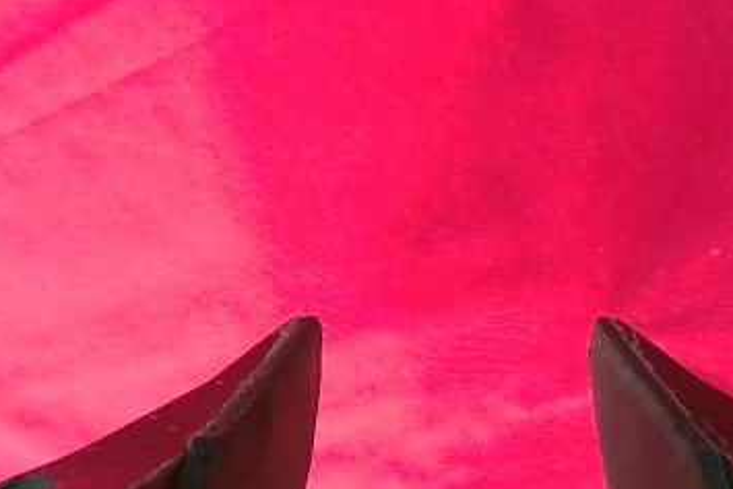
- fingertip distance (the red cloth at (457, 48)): 5.2 cm
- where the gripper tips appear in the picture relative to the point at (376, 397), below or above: above
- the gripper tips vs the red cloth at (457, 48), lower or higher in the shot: lower
